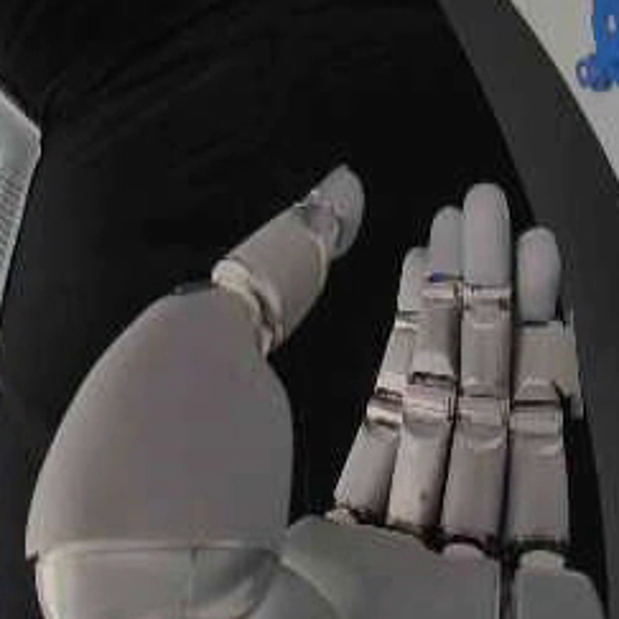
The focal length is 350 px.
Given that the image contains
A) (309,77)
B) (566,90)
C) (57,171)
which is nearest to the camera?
(566,90)

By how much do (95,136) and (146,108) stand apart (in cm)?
28.9

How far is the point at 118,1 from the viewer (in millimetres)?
1052

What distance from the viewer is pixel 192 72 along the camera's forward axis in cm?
113.6

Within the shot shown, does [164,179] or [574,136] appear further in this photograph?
[164,179]

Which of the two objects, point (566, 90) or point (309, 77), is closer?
point (566, 90)

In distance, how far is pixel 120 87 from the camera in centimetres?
125.9

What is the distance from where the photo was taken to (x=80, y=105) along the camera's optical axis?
1330 millimetres

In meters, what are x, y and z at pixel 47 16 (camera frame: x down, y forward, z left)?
(-0.915, 0.942, 1.018)

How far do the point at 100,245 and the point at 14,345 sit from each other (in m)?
0.644

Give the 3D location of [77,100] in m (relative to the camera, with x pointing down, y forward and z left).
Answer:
(-0.811, 1.350, 1.117)

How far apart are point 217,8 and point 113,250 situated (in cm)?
84.4

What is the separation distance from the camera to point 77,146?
1.282 m

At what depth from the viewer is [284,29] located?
102.4 cm

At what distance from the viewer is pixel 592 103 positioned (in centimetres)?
18.2

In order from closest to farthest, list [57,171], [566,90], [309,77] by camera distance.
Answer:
[566,90], [309,77], [57,171]

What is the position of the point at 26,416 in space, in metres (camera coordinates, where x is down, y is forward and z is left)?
(0.352, 1.151, 1.192)

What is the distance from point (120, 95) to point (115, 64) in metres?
0.188

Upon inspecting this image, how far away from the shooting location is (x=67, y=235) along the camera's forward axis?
1.206 meters

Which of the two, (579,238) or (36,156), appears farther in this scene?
(36,156)

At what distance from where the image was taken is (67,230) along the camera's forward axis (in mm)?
1211

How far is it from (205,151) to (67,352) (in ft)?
2.579

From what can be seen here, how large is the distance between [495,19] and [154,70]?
1.353m
